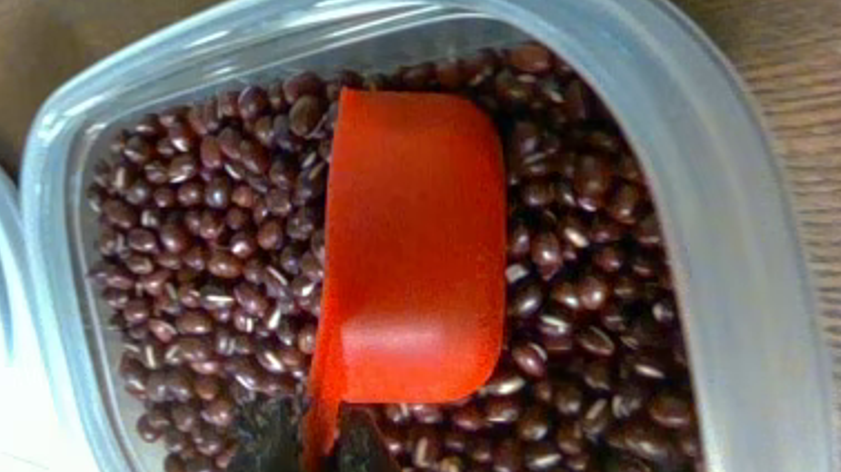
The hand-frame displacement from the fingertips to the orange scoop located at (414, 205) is 0.014 m to the right, 0.019 m up and 0.033 m forward.
